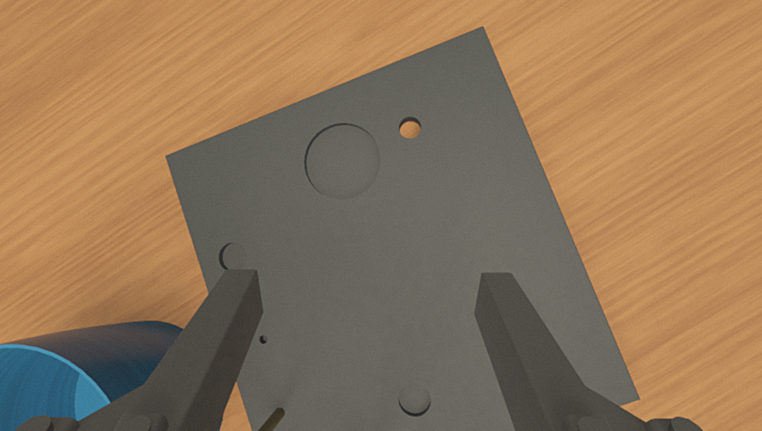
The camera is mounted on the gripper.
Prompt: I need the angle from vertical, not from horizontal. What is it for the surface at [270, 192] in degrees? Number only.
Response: 90

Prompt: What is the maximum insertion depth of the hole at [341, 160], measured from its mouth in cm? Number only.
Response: 0.4

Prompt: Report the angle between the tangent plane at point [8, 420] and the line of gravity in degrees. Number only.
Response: 5

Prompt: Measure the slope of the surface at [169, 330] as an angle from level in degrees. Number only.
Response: 82

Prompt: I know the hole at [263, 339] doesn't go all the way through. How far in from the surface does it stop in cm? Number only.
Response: 0.5

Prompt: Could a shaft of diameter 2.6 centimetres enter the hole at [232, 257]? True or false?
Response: False.

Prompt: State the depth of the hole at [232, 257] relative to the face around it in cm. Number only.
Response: 0.4

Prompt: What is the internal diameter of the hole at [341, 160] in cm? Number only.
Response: 4.1

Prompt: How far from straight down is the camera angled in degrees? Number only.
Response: 7

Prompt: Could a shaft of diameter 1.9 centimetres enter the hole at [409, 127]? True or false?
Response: False.

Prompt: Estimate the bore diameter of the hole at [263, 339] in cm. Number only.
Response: 0.5

